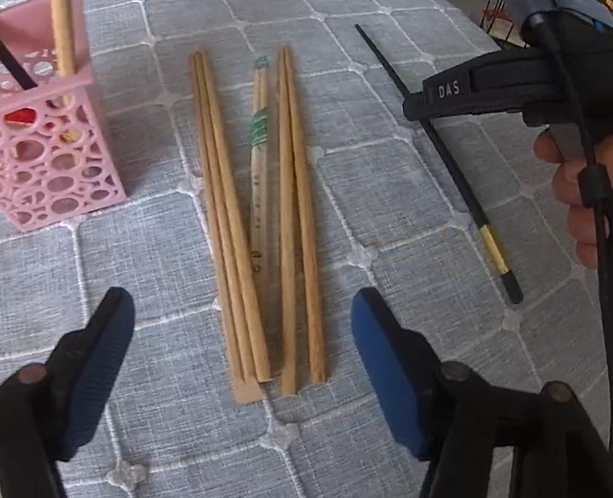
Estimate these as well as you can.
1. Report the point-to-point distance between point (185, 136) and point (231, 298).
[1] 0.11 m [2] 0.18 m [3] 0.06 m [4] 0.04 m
[1]
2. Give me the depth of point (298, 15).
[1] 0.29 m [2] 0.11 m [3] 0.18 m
[1]
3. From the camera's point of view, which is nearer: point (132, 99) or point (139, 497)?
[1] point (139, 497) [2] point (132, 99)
[1]
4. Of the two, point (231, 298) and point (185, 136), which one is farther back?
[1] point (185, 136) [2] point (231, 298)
[1]
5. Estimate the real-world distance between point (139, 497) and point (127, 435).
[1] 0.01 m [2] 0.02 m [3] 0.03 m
[3]
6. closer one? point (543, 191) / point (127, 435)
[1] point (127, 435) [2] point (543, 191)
[1]
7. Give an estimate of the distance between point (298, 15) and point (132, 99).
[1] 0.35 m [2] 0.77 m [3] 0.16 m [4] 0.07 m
[3]
